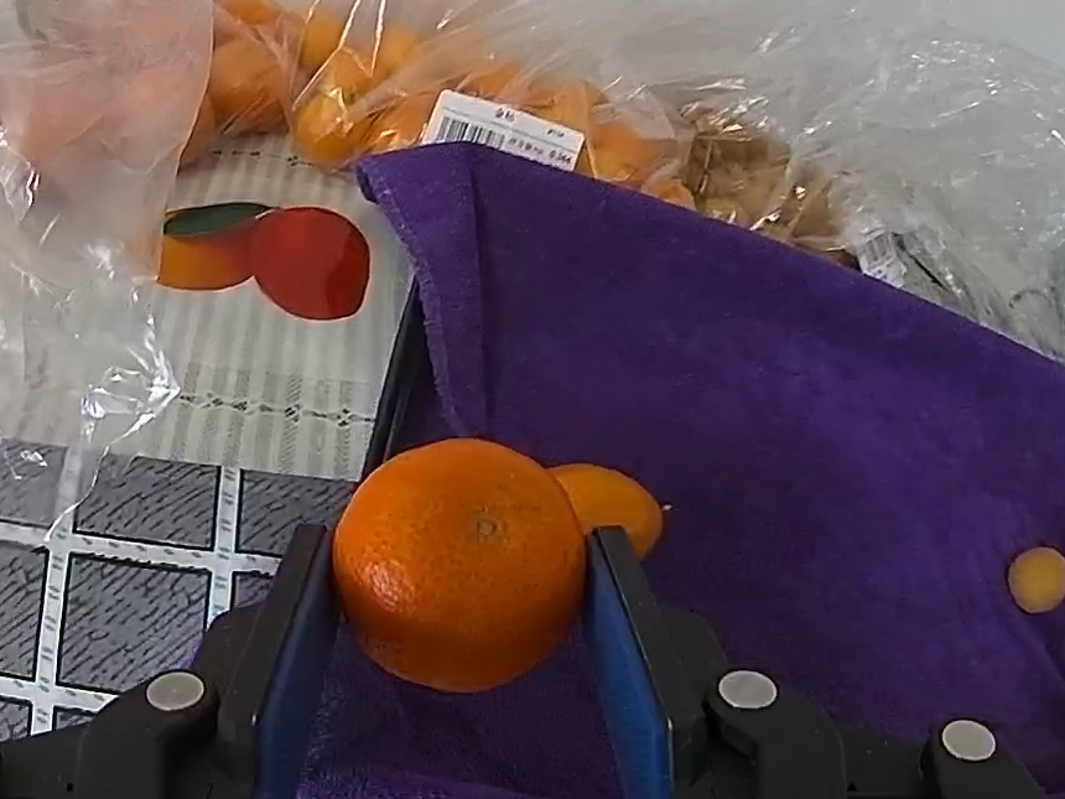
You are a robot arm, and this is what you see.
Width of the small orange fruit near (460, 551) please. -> 1.4 inches.
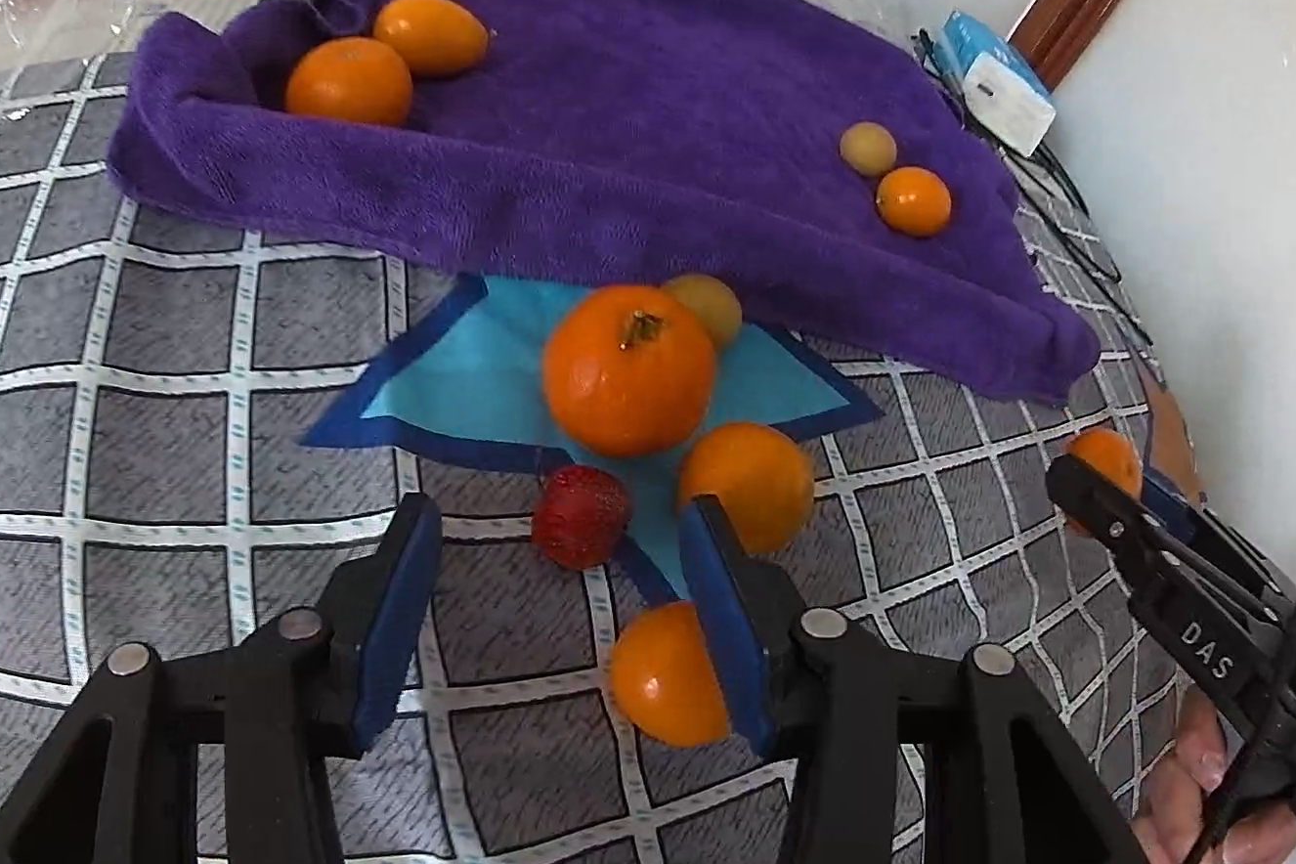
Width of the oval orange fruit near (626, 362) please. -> 1.6 inches.
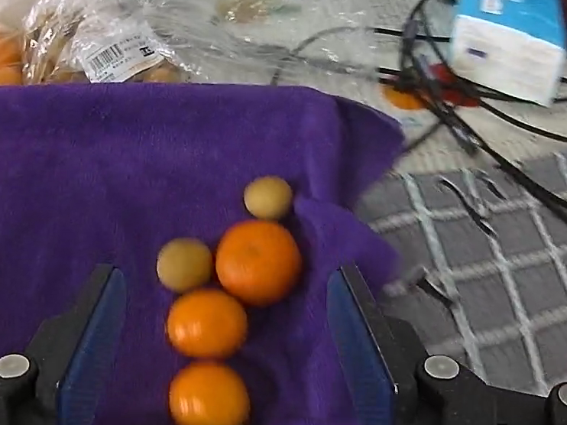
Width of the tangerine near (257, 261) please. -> 1.6 inches.
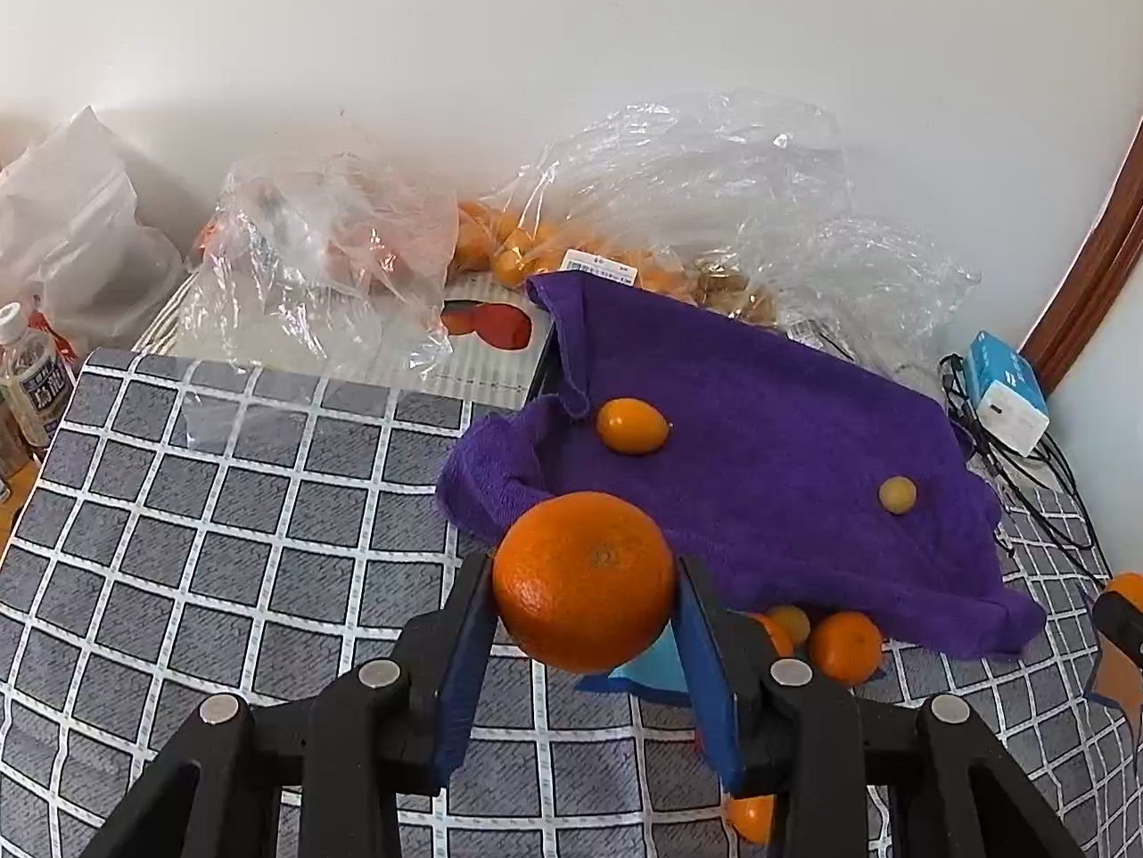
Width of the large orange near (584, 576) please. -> 1.4 inches.
